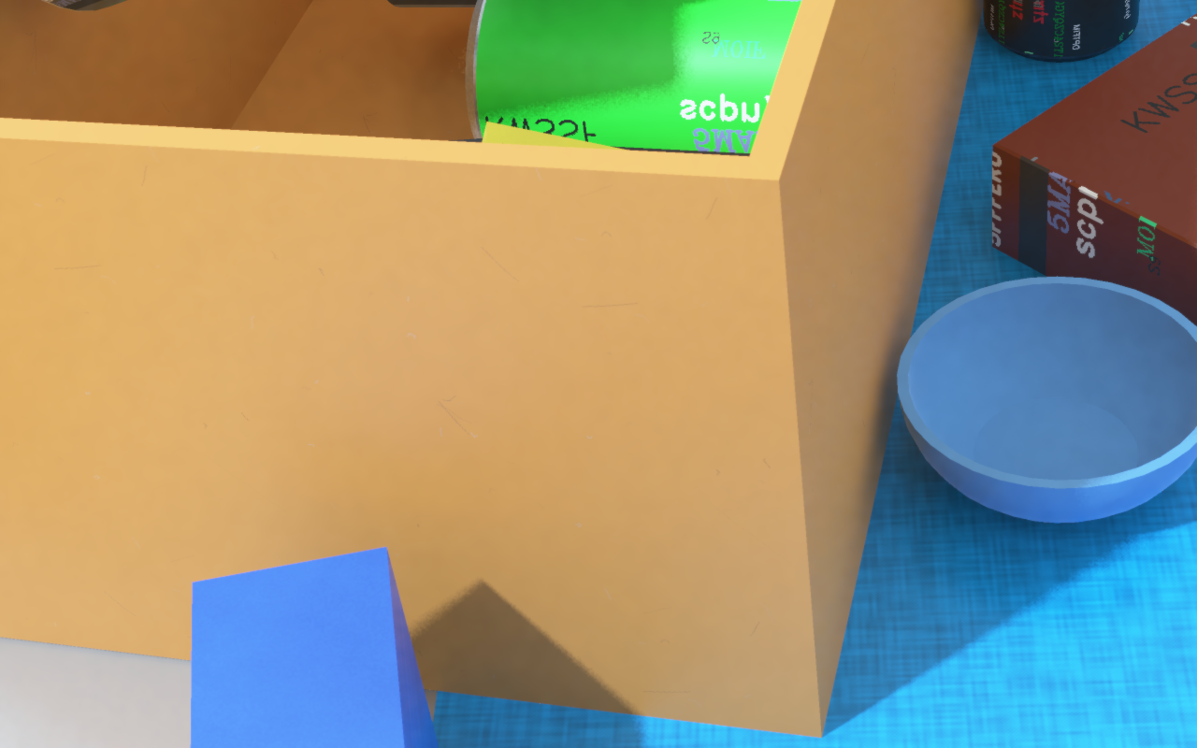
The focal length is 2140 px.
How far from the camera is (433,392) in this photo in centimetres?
48.0

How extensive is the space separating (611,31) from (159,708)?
0.250 meters

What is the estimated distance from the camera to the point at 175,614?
56.0 centimetres

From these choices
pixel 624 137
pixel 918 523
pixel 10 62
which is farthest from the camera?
pixel 624 137

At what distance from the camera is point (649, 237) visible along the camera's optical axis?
0.434m

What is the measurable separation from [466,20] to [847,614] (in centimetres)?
33.0

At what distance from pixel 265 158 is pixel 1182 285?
282 millimetres

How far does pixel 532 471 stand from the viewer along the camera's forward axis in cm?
48.9

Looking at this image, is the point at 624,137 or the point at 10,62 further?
the point at 624,137

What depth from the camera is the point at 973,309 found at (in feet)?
1.963

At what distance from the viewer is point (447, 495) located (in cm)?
50.2

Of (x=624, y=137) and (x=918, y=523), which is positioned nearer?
(x=918, y=523)

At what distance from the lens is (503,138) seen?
573 mm

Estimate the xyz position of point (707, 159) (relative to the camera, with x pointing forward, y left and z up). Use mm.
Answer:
(425, -22, 43)

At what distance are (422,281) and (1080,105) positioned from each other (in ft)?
0.884

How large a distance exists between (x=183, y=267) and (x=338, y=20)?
351mm

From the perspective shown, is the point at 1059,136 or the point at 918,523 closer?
the point at 918,523

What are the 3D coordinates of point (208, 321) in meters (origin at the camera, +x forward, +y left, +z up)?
(0.483, 0.088, 0.012)

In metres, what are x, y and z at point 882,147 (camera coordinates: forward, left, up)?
(0.549, -0.073, 0.058)

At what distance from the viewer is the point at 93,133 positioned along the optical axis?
0.458 m

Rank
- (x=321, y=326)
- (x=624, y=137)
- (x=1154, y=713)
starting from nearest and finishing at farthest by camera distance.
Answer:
1. (x=321, y=326)
2. (x=1154, y=713)
3. (x=624, y=137)

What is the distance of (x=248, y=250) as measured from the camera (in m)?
0.465

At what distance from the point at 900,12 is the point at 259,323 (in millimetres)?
195
